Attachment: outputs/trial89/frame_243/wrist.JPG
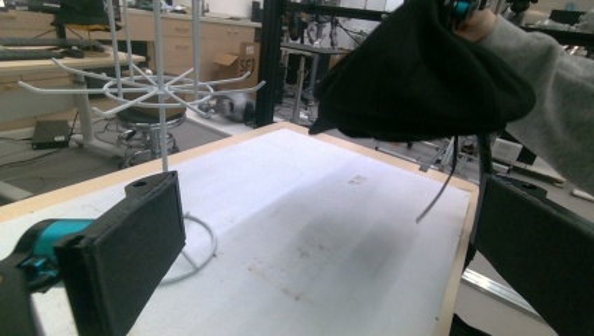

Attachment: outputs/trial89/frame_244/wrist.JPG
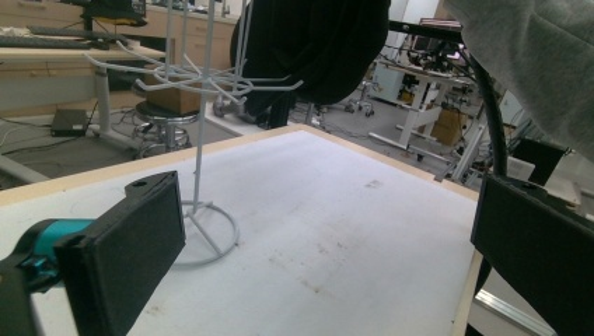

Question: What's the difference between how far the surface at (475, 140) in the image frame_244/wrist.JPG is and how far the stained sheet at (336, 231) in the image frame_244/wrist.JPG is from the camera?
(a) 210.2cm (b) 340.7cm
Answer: a

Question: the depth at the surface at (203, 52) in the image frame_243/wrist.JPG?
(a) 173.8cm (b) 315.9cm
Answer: b

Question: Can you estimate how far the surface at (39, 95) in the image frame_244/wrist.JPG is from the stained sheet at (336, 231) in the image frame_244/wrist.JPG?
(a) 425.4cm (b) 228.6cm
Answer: b

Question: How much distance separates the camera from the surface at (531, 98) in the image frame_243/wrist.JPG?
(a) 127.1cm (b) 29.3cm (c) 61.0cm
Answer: b

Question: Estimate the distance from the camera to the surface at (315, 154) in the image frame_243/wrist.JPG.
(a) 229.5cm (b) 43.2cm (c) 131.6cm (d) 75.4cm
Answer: d

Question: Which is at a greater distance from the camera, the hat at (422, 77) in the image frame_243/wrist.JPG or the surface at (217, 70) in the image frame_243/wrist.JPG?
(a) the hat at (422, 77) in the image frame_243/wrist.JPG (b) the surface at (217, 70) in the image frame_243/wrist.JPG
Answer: b

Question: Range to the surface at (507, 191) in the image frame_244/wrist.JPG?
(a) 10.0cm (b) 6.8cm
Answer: b

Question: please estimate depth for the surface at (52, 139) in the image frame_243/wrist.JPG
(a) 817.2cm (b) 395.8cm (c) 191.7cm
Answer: c

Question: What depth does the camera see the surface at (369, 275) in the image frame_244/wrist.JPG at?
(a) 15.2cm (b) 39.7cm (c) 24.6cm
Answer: b

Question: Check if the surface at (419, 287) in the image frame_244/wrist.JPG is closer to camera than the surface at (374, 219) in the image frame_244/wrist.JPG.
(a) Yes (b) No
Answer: a

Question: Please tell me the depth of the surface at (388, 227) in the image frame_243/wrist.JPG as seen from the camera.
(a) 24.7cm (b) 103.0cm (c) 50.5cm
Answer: c

